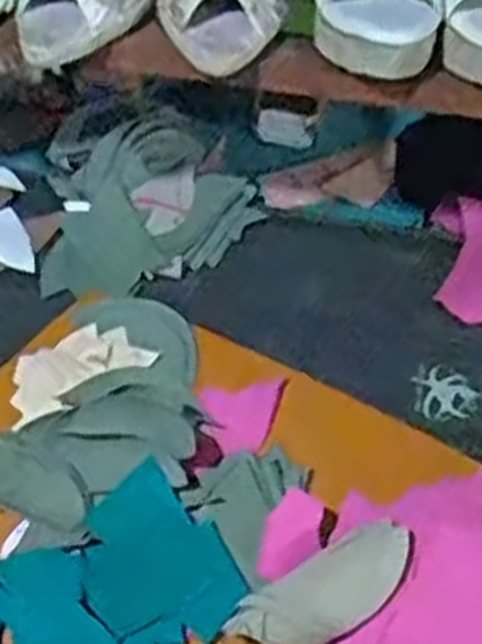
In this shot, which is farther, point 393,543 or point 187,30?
point 187,30

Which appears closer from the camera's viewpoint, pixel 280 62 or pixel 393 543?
pixel 393 543

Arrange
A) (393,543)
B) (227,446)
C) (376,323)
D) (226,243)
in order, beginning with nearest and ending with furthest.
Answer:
(393,543) → (227,446) → (376,323) → (226,243)

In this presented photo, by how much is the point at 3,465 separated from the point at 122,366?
130 mm

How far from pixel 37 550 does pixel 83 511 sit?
39 millimetres

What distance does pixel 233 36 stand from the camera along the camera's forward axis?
2.438 ft

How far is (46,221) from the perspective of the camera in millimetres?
983

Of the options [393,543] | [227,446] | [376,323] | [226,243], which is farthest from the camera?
[226,243]

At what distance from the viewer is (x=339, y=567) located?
0.622m

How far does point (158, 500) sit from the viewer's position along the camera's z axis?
658 millimetres

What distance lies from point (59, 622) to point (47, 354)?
0.224 meters

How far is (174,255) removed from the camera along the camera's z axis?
98.2 cm

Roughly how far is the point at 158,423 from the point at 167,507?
0.186 feet

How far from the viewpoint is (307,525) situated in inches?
25.61

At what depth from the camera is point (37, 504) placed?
662mm

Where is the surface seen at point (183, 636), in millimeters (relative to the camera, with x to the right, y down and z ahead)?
(-35, 194, 610)

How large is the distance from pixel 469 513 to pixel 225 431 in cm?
17.9

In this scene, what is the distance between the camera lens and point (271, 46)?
30.91 inches

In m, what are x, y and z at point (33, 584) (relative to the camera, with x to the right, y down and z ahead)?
(-0.132, 0.166, 0.628)

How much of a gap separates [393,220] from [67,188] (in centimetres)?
32.0

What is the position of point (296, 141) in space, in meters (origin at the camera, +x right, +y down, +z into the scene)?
(0.057, -0.187, 1.111)

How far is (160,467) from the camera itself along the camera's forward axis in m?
0.665
